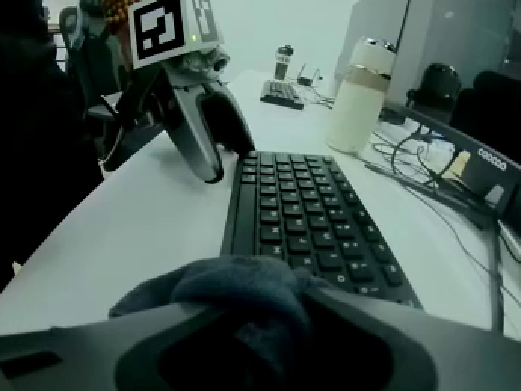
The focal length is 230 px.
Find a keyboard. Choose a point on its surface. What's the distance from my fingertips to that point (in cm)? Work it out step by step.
Where the fingertips would meet: at (263, 286), depth ≈ 10.7 cm
Keyboard: at (280, 94), depth ≈ 71.5 cm
Forward = object depth - fingertip depth = 71.5 - 10.7 = 60.8 cm
Right of the fingertips ≈ 1.7 cm
Down from the fingertips ≈ -33.4 cm
Distance = √(forward² + right² + down²) = √(60.8² + 1.7² + (-33.4)²) = 69.4 cm
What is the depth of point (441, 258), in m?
0.200
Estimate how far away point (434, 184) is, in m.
0.370
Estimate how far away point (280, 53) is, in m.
1.252
